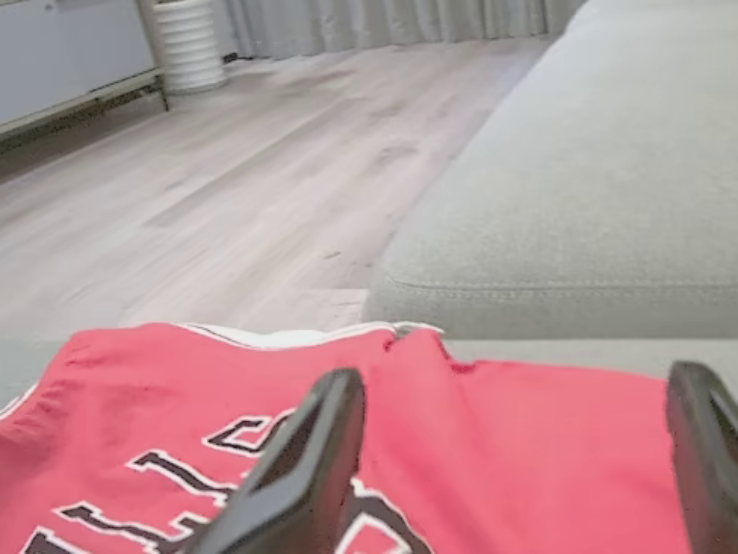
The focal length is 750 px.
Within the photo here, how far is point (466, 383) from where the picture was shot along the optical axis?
1.038 feet

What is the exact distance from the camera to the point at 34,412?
12.89 inches

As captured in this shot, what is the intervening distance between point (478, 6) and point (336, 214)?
2.186 meters

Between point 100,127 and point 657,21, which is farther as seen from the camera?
point 100,127

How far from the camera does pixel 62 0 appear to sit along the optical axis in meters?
2.617

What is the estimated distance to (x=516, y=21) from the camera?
3.464 m

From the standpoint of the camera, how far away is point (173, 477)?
0.294 meters

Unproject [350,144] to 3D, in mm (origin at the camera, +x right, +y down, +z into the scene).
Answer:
(-46, -376, 2211)

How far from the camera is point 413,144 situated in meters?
2.102

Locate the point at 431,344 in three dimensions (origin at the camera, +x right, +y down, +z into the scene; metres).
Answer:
(0.028, 0.030, 0.335)

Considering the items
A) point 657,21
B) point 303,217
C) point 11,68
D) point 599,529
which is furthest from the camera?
point 11,68

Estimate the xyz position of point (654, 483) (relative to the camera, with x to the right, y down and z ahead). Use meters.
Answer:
(0.091, 0.066, 0.225)

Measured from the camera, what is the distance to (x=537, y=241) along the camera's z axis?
20.78 inches

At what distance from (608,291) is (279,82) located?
2.992 meters

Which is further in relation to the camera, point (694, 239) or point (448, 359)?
point (694, 239)

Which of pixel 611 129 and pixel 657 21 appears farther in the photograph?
pixel 657 21

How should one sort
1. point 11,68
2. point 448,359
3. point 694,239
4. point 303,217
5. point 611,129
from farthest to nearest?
point 11,68
point 303,217
point 611,129
point 694,239
point 448,359

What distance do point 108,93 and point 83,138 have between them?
191 millimetres

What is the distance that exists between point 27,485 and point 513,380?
192 millimetres

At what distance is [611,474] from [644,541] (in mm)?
33

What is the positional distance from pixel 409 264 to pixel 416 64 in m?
2.743

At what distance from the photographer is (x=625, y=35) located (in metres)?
1.130

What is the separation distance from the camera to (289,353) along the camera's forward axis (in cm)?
37.9
